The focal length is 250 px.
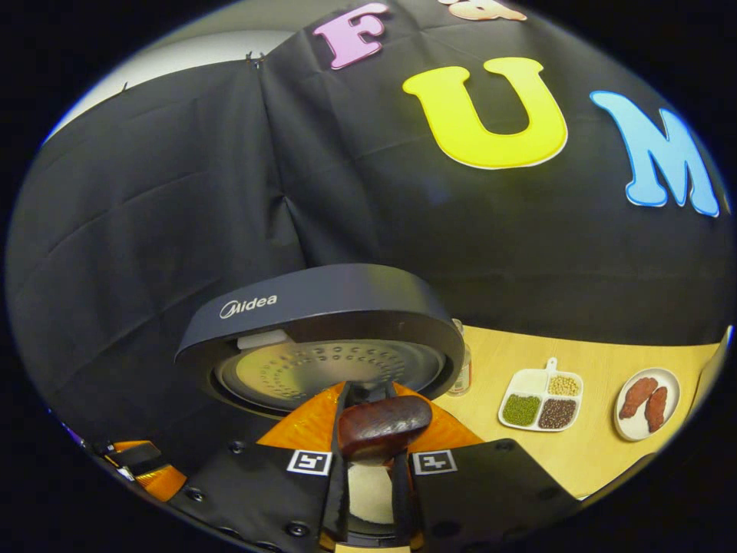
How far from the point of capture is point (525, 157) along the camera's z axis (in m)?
0.341

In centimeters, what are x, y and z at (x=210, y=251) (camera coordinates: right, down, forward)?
(-52.9, -9.8, 69.8)

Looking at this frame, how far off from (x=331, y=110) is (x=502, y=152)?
532 mm

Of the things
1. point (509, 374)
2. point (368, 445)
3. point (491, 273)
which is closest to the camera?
point (368, 445)

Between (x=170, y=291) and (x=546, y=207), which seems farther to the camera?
(x=170, y=291)

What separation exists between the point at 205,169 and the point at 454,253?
2.755ft

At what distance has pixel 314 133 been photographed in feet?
2.127

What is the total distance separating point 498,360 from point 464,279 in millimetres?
239

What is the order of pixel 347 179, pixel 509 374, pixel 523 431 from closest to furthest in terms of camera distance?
pixel 523 431 < pixel 509 374 < pixel 347 179

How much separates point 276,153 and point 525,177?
785mm

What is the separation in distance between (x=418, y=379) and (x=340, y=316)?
5.98 inches

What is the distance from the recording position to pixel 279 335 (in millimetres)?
106

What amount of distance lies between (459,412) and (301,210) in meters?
0.797

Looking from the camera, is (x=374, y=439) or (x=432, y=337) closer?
(x=374, y=439)

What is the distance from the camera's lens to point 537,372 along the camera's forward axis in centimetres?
36.8

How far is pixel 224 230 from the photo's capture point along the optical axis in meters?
0.716

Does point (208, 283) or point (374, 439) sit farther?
point (208, 283)

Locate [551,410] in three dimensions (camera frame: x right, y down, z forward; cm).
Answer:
(32.3, 26.5, 27.4)

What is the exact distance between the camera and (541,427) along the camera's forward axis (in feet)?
0.833

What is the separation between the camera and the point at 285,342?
10.8cm

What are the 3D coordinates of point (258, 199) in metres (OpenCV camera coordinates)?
(-0.392, -0.313, 0.774)

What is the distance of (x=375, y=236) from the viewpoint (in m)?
0.715

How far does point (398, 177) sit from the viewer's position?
0.547 meters
